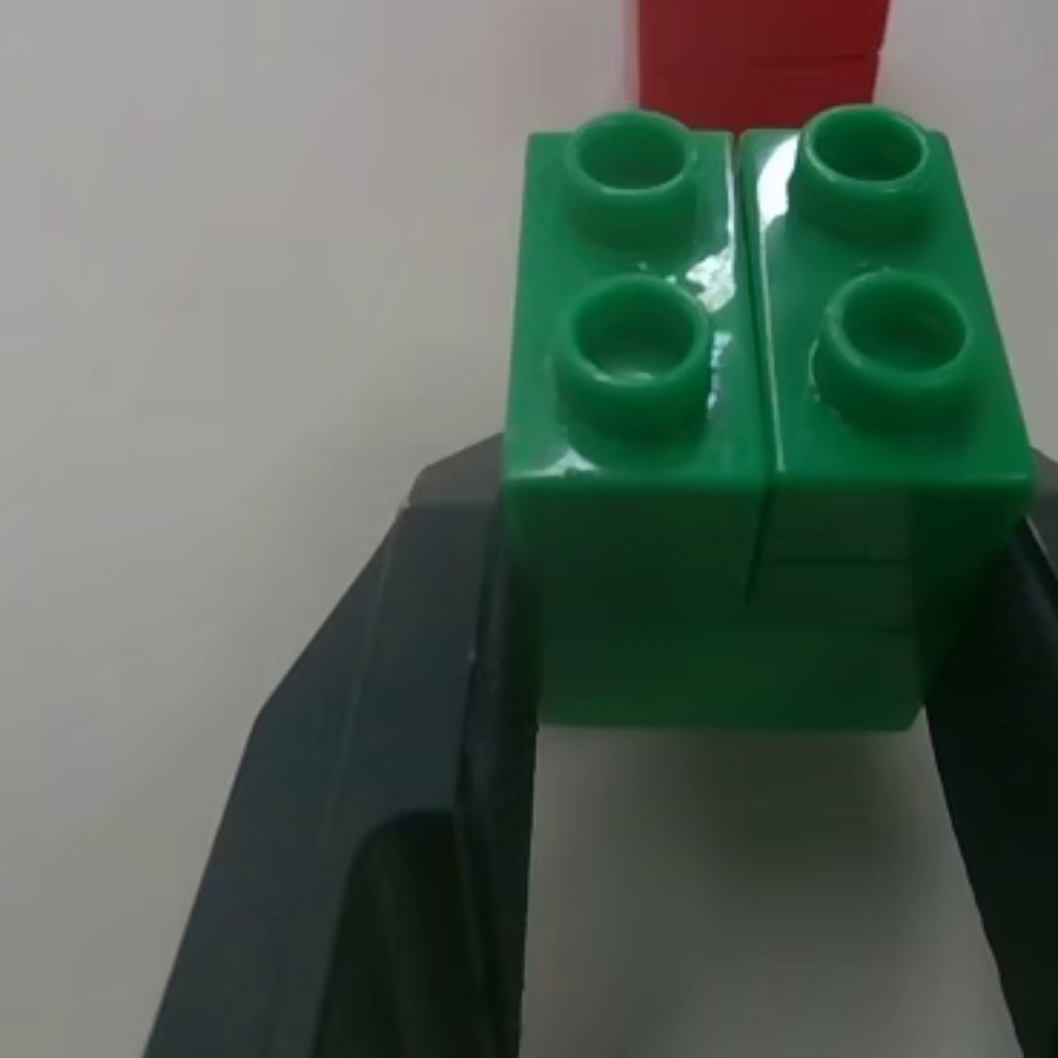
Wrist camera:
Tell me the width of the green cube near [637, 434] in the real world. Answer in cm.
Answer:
approximately 1.6 cm
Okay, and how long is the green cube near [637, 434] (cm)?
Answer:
approximately 3.8 cm
